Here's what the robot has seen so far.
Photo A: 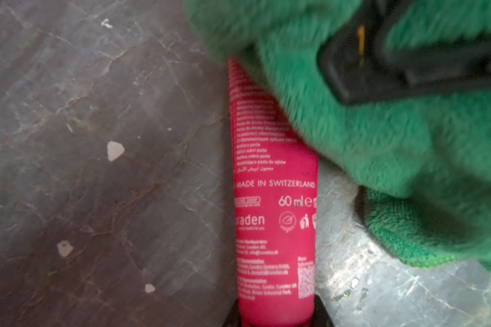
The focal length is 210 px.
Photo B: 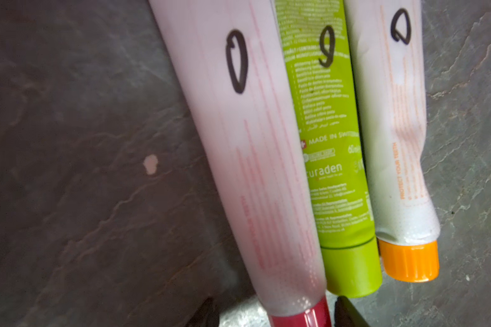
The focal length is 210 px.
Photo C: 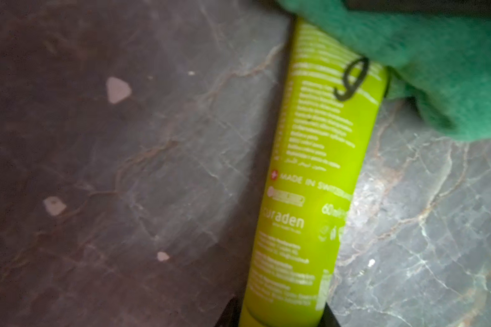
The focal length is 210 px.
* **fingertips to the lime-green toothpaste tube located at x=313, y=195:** Right 0.5 inches; up 2.1 inches; back 0.0 inches
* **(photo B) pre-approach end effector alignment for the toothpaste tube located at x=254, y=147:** Left 0.3 inches; up 2.5 inches
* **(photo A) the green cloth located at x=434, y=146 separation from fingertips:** 3.3 inches
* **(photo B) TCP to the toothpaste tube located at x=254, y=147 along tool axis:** 0.6 inches
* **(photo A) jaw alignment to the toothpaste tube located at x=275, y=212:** Left 0.0 inches; up 1.8 inches
